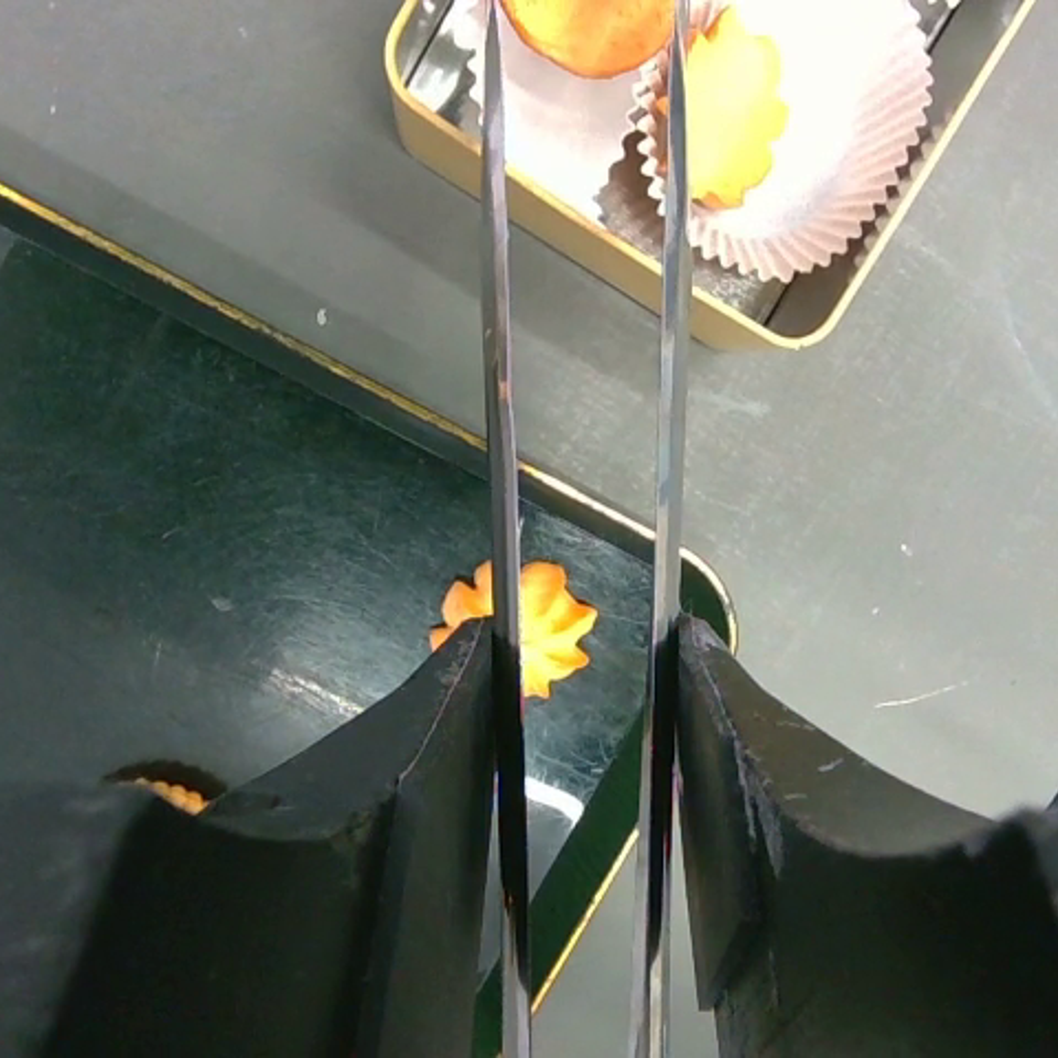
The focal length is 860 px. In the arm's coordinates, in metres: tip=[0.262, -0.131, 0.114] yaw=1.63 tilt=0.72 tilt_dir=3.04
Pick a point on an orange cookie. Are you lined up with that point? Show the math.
Orange cookie: at (596, 38)
Spot straight below the gripper: (543, 544)
Error right in the picture: about 0.010 m
Error up in the picture: about 0.115 m
Picture right, in the arm's axes = (cos(yaw), sin(yaw)) = (cos(1.63), sin(1.63)) = (-0.059, 0.998)
Picture up, in the arm's axes = (-sin(yaw), cos(yaw)) = (-0.998, -0.059)
Move = error right * picture right + error up * picture up = 0.010 * (-0.059, 0.998) + 0.115 * (-0.998, -0.059) = (-0.115, 0.003) m
New position = tip + move = (0.262, -0.131) + (-0.115, 0.003) = (0.147, -0.128) m
Distance to move = sqrt((-0.115)^2 + 0.003^2) = 0.115 m
Lined up (within 0.02 m)? 0.115 >= 0.02, so no
